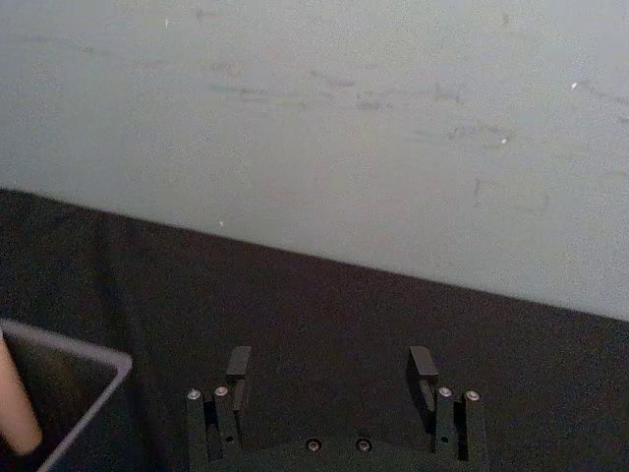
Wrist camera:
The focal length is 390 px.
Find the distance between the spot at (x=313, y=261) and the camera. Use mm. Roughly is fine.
406 mm, roughly.
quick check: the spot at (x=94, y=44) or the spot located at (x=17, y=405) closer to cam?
Should be the spot located at (x=17, y=405).
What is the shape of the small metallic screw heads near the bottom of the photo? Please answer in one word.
Round
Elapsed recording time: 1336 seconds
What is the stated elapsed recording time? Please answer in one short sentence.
The elapsed recording time is 1336 seconds.
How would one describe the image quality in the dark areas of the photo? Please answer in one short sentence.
The dark areas are dimly lit and appear grainy.
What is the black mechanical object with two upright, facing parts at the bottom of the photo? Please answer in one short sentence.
It is a robotic gripper.
